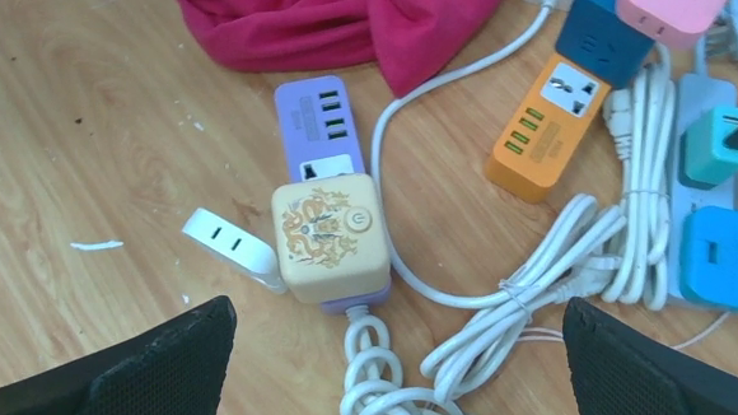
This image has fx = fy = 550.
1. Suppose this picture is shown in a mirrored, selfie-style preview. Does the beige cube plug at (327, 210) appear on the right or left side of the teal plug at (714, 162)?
Right
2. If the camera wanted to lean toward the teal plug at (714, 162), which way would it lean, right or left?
Right
